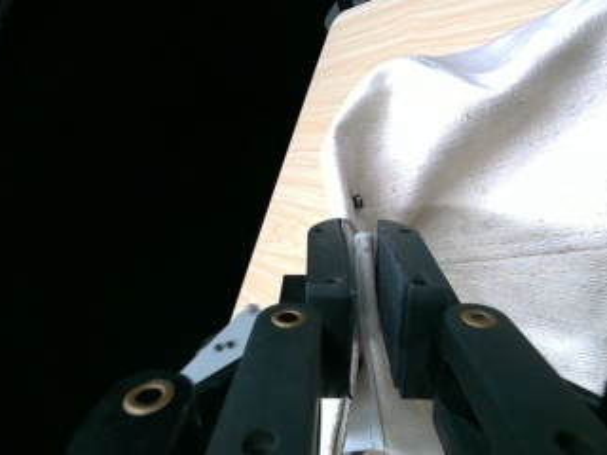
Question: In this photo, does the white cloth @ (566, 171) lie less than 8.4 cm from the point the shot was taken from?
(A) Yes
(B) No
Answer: B

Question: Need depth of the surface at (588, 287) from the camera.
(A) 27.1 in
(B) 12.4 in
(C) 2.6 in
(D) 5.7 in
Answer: D

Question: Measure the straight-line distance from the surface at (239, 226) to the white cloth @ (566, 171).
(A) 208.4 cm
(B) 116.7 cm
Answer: B

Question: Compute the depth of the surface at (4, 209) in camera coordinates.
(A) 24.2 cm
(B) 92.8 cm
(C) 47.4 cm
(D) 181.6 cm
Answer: B

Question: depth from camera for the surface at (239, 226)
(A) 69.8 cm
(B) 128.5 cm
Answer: B

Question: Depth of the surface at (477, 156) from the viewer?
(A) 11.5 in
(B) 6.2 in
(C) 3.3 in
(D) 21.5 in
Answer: B

